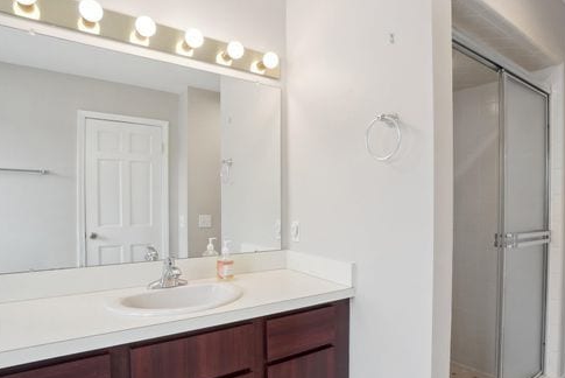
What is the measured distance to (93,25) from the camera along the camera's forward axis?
1627 millimetres

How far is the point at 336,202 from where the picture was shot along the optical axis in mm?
1679

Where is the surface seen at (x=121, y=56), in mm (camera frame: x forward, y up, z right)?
(1682, 614, -746)

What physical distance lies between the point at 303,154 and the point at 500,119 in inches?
45.3

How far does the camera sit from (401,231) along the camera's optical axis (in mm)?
1321

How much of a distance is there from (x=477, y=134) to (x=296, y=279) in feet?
4.96

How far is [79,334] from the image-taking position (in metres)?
1.04

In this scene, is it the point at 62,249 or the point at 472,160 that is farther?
the point at 472,160

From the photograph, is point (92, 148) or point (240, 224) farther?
point (240, 224)

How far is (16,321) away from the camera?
1176 mm

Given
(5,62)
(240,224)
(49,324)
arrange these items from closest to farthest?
(49,324), (5,62), (240,224)

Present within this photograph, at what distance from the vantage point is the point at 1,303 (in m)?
1.38

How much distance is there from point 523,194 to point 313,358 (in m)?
1.57

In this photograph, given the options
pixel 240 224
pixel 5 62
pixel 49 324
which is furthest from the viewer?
pixel 240 224

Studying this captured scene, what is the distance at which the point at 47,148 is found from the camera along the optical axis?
5.00 ft

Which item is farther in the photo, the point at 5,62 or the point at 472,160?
the point at 472,160

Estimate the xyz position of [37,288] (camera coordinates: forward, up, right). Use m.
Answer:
(1.44, -0.42, -1.00)

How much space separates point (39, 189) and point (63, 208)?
11 cm

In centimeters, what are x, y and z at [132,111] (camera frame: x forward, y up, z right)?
(172, 37, -72)

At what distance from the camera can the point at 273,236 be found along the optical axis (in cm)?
202

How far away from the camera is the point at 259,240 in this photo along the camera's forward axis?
198 cm

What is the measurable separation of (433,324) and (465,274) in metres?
1.20

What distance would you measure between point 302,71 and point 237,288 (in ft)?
4.14
